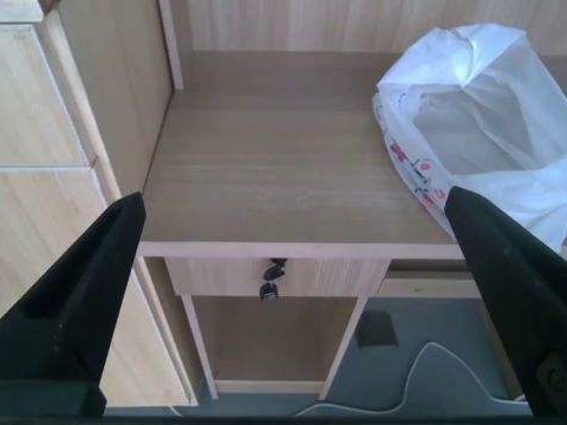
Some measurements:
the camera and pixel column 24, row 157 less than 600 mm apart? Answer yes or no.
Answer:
Yes.
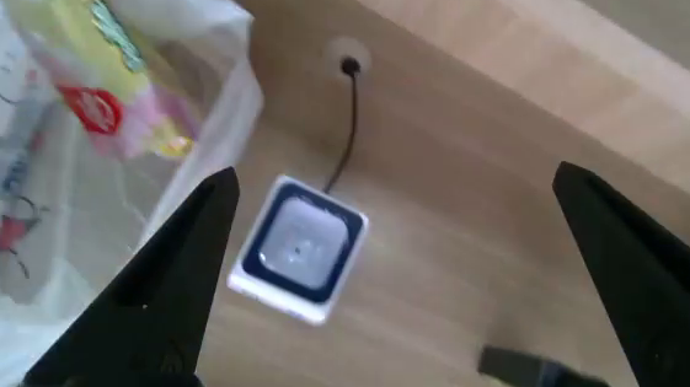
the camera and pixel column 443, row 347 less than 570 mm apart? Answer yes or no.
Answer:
Yes.
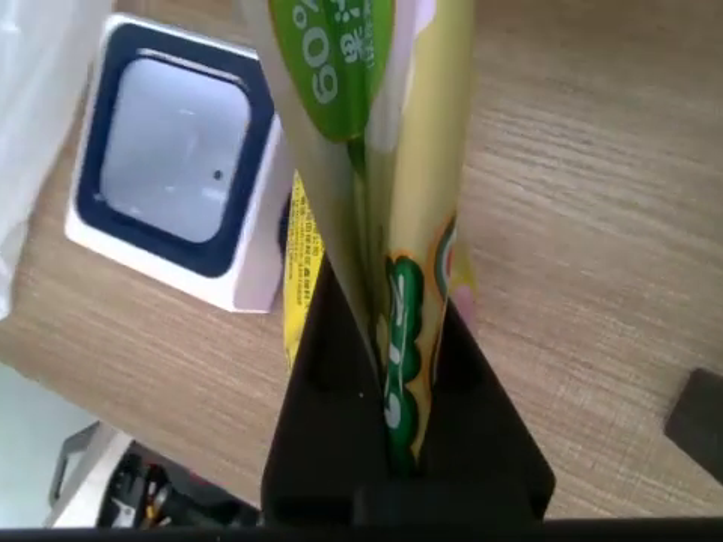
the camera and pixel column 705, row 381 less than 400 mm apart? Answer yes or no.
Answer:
Yes.
